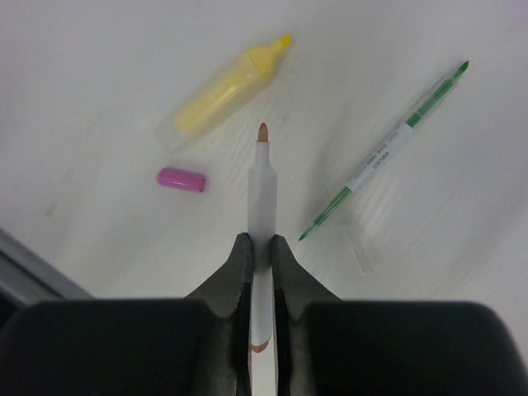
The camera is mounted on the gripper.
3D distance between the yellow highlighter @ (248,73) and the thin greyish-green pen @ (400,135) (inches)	4
